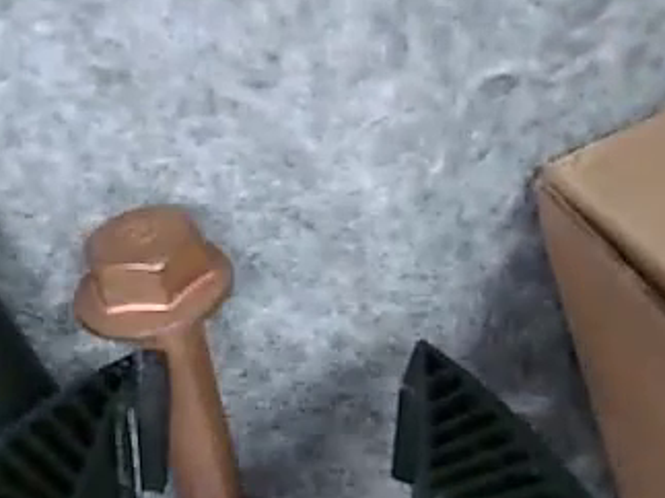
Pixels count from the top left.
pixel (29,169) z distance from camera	0.119 m.
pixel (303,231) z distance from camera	0.132 m.
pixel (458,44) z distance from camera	0.128 m.
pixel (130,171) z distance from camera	0.123 m.
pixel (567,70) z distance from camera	0.134 m.
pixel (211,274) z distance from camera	0.122 m.
